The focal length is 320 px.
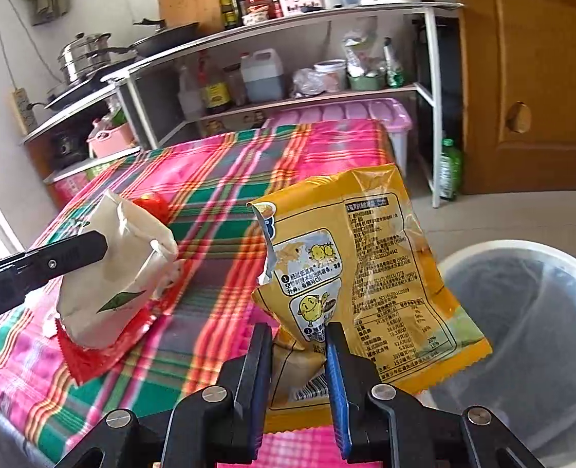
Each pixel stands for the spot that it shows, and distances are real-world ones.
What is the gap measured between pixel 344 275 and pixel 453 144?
113.2cm

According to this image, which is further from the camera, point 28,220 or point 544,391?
point 28,220

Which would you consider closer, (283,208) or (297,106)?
(283,208)

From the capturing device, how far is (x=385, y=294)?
123 millimetres

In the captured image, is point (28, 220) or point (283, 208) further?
point (28, 220)

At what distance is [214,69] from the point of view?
3.810 ft

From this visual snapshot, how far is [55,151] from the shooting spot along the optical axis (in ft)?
3.92

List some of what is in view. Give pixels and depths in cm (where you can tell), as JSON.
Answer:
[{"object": "yellow chip bag", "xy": [369, 279], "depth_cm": 12.4}, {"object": "red wrapper", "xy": [103, 355]}, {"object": "white bin", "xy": [554, 346], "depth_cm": 24.8}]

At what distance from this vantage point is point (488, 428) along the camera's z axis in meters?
0.06

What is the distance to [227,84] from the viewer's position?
3.946 ft

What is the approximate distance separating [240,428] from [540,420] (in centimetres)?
38.8

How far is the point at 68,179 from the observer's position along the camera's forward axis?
1.25 m

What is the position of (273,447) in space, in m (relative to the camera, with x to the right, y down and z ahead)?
(-0.009, 0.116, 0.144)

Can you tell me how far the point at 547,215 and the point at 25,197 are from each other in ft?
7.35

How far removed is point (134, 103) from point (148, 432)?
1173 mm

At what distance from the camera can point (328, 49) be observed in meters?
1.18

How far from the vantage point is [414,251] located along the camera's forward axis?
5.22 inches

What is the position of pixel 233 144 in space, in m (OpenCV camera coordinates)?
(-0.096, -0.156, 0.533)
